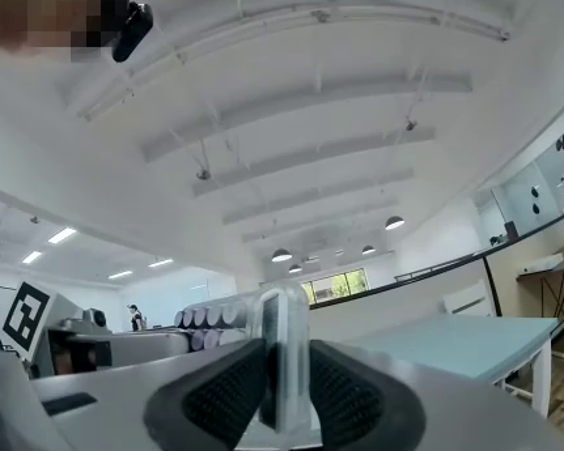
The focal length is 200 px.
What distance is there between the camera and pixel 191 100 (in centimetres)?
217.7

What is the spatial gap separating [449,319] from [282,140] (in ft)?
10.94

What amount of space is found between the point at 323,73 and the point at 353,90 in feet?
1.71

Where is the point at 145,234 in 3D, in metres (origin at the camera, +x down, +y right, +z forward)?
(0.111, -2.032, 2.642)

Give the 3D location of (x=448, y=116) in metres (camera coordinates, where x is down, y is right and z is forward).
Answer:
(-2.250, 3.291, 3.013)

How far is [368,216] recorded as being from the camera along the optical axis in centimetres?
605.9

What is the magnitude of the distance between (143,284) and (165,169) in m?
4.38

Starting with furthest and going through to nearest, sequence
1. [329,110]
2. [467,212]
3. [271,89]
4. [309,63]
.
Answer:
[467,212] > [329,110] > [271,89] > [309,63]

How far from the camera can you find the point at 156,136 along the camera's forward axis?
8.181 feet

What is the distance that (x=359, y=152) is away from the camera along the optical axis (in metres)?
3.71

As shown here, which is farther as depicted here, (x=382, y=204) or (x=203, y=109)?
(x=382, y=204)

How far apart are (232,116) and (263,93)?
1.759 feet

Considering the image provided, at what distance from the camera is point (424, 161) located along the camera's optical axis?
4.28 meters

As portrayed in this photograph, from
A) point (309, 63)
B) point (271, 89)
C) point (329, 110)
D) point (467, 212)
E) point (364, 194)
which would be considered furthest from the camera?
point (364, 194)

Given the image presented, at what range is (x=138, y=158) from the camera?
2.59 metres

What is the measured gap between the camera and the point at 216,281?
5252 mm

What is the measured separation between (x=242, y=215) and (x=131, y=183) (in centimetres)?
288.5

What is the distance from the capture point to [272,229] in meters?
5.99

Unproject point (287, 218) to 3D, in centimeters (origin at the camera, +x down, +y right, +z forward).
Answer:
(-19.2, 15.2, 580.3)

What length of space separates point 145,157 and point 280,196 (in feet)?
10.34

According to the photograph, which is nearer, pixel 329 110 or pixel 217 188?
pixel 329 110

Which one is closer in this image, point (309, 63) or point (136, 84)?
point (136, 84)

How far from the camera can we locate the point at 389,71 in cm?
222.7
